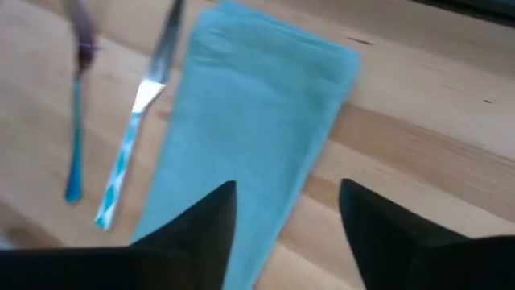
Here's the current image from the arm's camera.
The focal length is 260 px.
What's the approach-axis offset to the napkin at pixel <250, 121> from the fingertips? Give it in cm. No need to be exact. Return JSON. -> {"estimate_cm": 9}
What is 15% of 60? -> It's 9.
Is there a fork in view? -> Yes, a fork is in view.
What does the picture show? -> A blurry view past dark gripper fingers shows a folded cloth with two pieces of cutlery lying beside it.
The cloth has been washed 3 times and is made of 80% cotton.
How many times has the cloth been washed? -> The cloth has been washed 3 times.
What lateral and vertical jog brings the TCP onto the line toward the napkin at pixel <250, 121>? Give it in cm. No need to be exact. Return JSON. Use signs: + is right and up. -> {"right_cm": -2, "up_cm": 1}
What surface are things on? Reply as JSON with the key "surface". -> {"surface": "light wooden tabletop"}
